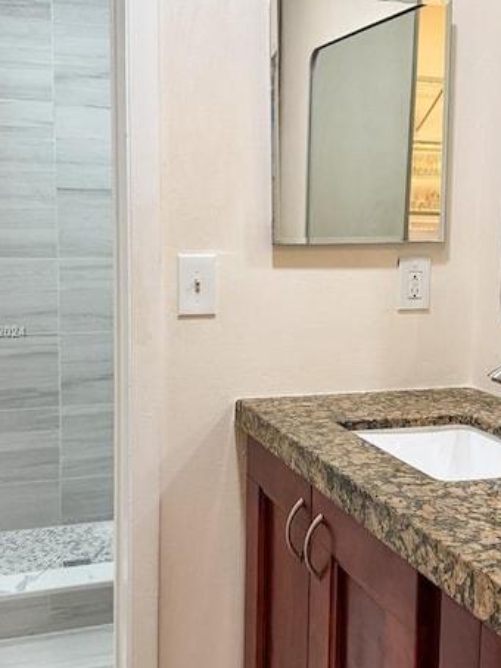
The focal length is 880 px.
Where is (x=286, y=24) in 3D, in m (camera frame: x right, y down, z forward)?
(0.07, -0.62, 1.76)

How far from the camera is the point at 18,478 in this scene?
129 inches

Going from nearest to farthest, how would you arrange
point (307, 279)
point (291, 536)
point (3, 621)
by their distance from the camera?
point (291, 536) < point (307, 279) < point (3, 621)

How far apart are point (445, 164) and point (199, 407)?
0.74 meters

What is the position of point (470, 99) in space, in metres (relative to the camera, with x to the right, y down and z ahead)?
(0.48, -0.51, 1.90)

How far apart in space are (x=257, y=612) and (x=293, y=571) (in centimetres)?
26

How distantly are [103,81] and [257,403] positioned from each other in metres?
1.82

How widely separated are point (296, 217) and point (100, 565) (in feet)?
5.27

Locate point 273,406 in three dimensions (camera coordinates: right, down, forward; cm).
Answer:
(5, 14, 177)

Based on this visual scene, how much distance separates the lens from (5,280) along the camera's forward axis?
10.4 ft

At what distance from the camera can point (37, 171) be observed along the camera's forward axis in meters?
3.17

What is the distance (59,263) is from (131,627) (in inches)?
66.6

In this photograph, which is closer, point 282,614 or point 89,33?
point 282,614

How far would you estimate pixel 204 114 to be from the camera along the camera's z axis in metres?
1.75

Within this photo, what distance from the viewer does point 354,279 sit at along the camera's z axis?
1.88 meters

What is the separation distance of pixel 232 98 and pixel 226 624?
110 centimetres

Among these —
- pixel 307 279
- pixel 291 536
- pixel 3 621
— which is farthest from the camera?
pixel 3 621

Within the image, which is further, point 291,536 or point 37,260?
point 37,260

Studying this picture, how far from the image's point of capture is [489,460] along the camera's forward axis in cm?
161

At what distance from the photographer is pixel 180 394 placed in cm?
180

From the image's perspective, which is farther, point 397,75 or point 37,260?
point 37,260

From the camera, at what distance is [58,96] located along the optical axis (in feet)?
10.4

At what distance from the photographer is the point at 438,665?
3.48ft
